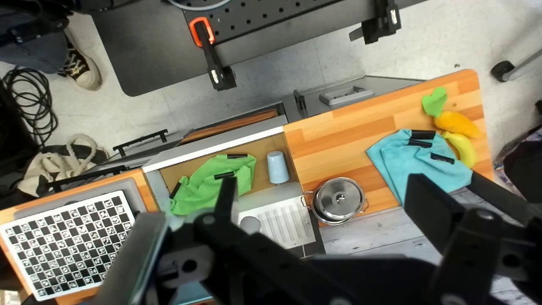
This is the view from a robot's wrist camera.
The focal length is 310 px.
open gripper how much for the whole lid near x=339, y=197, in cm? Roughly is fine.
About 10 cm, judging by the image.
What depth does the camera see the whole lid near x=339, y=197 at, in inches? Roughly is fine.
About 26 in from the camera.
